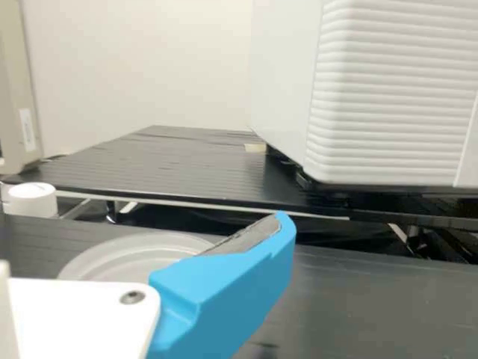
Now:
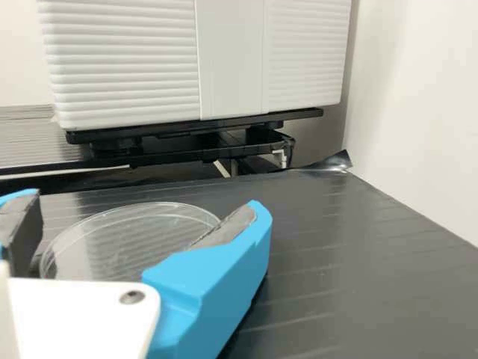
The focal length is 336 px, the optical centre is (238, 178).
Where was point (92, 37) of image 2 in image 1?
[374, 96]
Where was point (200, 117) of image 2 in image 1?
[453, 185]
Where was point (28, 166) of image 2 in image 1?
[259, 202]
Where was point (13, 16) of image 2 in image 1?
[217, 51]
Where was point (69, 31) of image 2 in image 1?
[354, 90]
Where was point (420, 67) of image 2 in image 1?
out of view
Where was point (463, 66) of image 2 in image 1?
out of view
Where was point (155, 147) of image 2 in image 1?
[376, 203]
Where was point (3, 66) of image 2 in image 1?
[200, 92]
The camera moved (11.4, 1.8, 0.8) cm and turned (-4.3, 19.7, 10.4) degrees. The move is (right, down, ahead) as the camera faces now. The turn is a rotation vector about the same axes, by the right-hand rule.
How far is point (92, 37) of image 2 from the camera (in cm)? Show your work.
Same point in image 1: (374, 96)
Lens distortion: small
With the camera's turn undone = (374, 96) rotated by (4.3, -19.7, -10.4) degrees = (236, 63)
Disparity in x = 236 - 92 = 144 px
Pixels from centre = 236 - 238 = -2 px
Depth = (focal length * move right - pixels from centre * move ahead) / disparity = (336 * 11.4 - (-2) * 0.8) / 144 = (3830.4 - (-1.6)) / 144 = 3832 / 144 = 26.6 cm
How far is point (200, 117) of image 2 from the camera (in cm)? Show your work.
Same point in image 1: (453, 185)
Lens distortion: small
With the camera's turn undone = (453, 185) rotated by (4.3, -19.7, -10.4) degrees = (312, 136)
Disparity in x = 312 - 200 = 112 px
Pixels from centre = 312 - 238 = 74 px
Depth = (focal length * move right - pixels from centre * move ahead) / disparity = (336 * 11.4 - 74 * 0.8) / 112 = (3830.4 - 59.2) / 112 = 3771.2 / 112 = 33.7 cm
